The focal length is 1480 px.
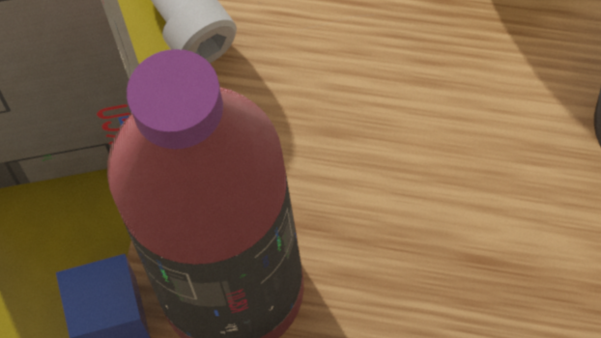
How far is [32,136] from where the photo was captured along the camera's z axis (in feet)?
2.08

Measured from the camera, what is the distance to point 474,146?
2.190 ft

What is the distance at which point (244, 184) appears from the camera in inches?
20.06

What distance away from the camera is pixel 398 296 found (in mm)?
640

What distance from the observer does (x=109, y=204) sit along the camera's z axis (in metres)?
0.67

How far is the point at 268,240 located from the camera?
54.3 centimetres

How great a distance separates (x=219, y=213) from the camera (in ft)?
1.67

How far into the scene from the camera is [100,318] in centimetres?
61.2
